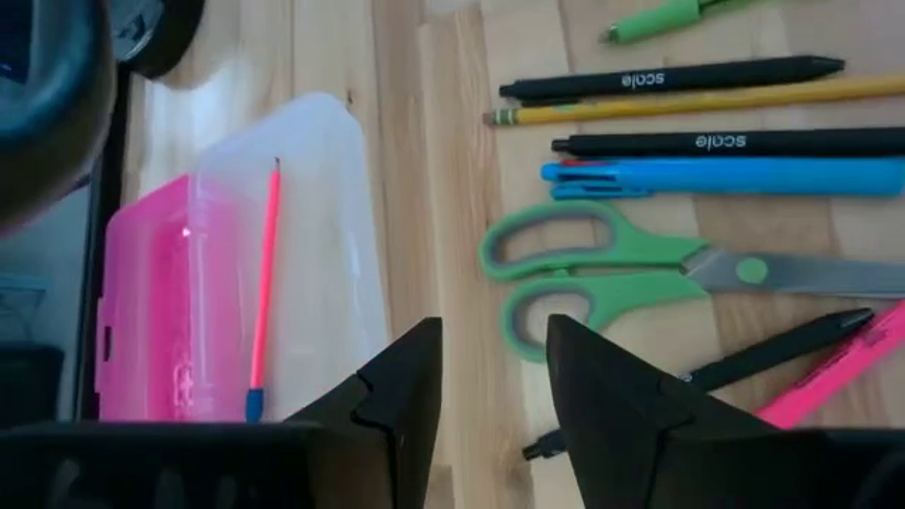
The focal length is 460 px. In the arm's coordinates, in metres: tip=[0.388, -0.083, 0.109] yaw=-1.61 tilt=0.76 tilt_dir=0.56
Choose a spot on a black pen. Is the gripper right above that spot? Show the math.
Black pen: at (764, 347)
Going straight down, the gripper lands at: (599, 357)
Offset right in the picture ≈ 0.063 m
Offset up in the picture ≈ 0.001 m
Picture right, in the arm's axes = (cos(yaw), sin(yaw)) = (cos(-1.61), sin(-1.61)) = (-0.039, -0.999)
Picture up, in the arm's axes = (-sin(yaw), cos(yaw)) = (0.999, -0.039)
Move = offset right · picture right + offset up · picture up = 0.063 · (-0.039, -0.999) + 0.001 · (0.999, -0.039) = (-0.001, -0.063) m
New position = tip + move = (0.388, -0.083) + (-0.001, -0.063) = (0.387, -0.146) m
Length of the move = √((-0.001)² + (-0.063)²) = 0.063 m
Lined up (within 0.02 m)? 0.063 ≥ 0.02, so no
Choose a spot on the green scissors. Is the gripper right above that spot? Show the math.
Green scissors: at (622, 273)
Going straight down, the gripper lands at: (599, 357)
Offset right in the picture ≈ 0.015 m
Offset up in the picture ≈ 0.036 m
Picture right, in the arm's axes = (cos(yaw), sin(yaw)) = (cos(-1.61), sin(-1.61)) = (-0.039, -0.999)
Picture up, in the arm's axes = (-sin(yaw), cos(yaw)) = (0.999, -0.039)
Move = offset right · picture right + offset up · picture up = 0.015 · (-0.039, -0.999) + 0.036 · (0.999, -0.039) = (0.035, -0.016) m
New position = tip + move = (0.388, -0.083) + (0.035, -0.016) = (0.423, -0.099) m
Length of the move = √(0.035² + (-0.016)²) = 0.038 m
Lined up (within 0.02 m)? 0.038 ≥ 0.02, so no
